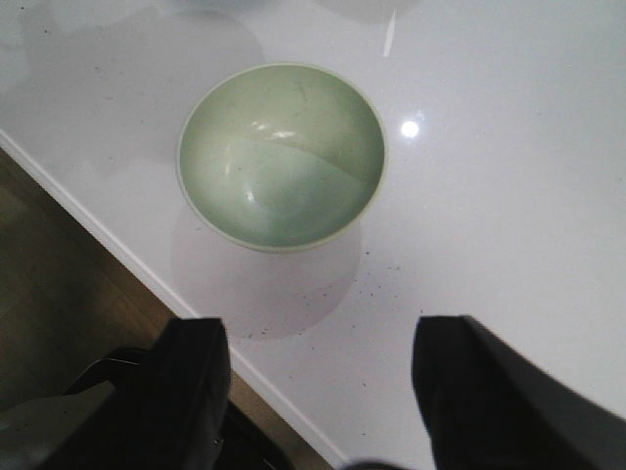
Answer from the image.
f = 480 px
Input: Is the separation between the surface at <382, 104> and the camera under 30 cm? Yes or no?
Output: No
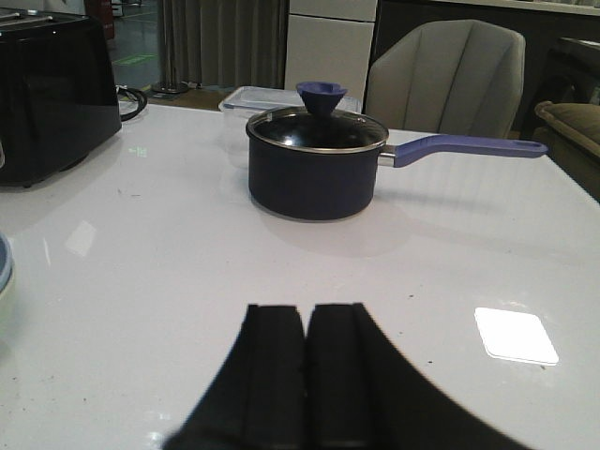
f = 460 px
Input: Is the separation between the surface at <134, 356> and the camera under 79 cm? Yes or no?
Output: Yes
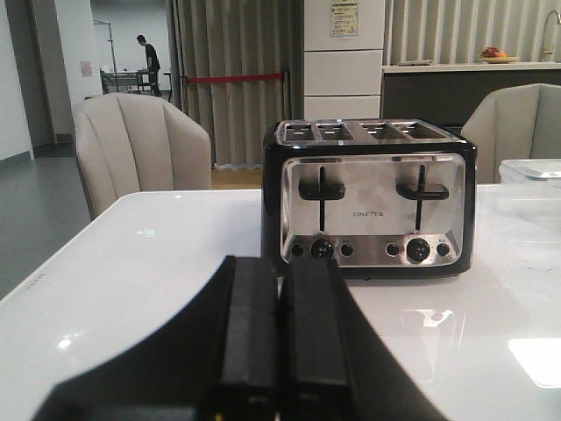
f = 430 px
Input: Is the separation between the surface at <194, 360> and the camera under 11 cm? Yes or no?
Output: Yes
